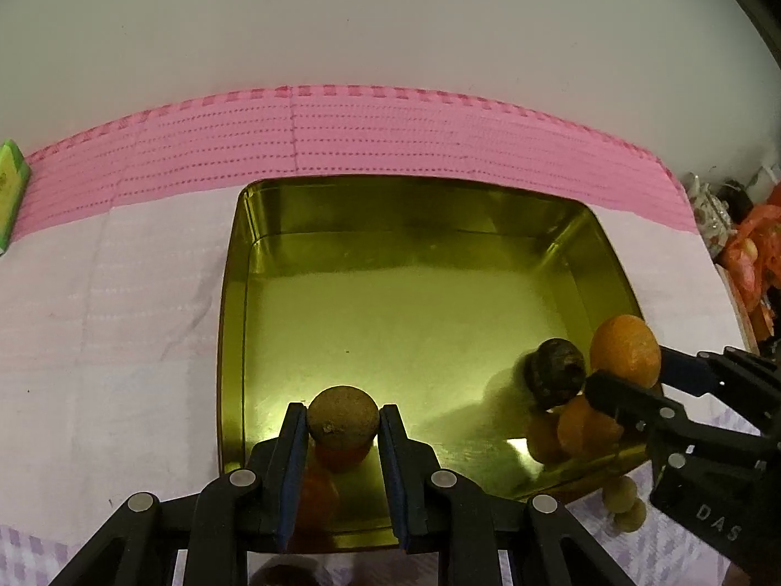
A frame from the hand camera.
Operator: Is less or more of the mandarin at column 625, row 348 found on the photo's left half than on its right half?
Robot: less
Operator: If you extend the line from the mandarin at column 625, row 348 through the small brown round fruit at column 343, row 416 beyond the small brown round fruit at column 343, row 416, does it keep heading right or left horizontally?
Robot: left
